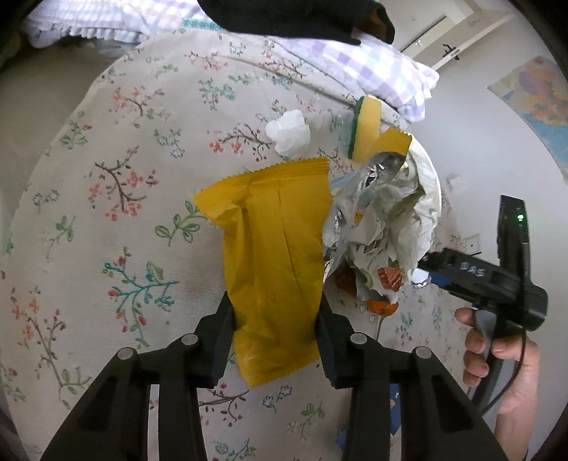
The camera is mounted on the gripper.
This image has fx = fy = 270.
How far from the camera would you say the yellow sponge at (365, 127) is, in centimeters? Maybe 21.5 centimeters.
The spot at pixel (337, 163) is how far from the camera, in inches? It's roughly 9.5 inches from the lens.
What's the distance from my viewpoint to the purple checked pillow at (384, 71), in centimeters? I'd say 24.1 centimeters.
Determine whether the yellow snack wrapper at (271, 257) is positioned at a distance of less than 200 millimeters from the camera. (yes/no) Yes
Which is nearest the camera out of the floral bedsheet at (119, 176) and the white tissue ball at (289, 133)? The nearer one is the floral bedsheet.
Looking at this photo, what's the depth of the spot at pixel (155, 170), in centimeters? 13.3 centimeters from the camera.
